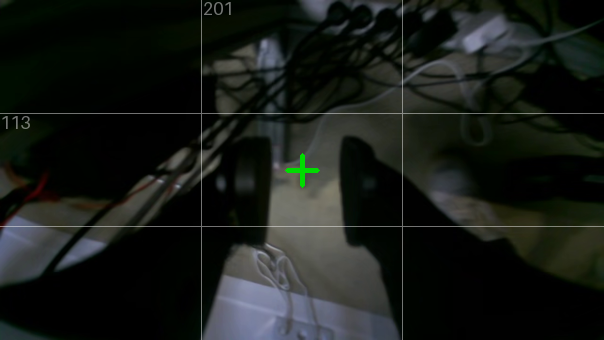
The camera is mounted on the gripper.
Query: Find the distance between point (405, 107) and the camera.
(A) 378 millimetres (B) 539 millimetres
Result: A
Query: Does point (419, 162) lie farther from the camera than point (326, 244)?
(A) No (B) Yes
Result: A
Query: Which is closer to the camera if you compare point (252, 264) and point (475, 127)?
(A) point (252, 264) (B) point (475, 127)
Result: B
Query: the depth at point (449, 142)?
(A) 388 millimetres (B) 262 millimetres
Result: A
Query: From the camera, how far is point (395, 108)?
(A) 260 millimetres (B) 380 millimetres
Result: B
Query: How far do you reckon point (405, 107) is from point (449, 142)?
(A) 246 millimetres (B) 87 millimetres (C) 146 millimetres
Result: B
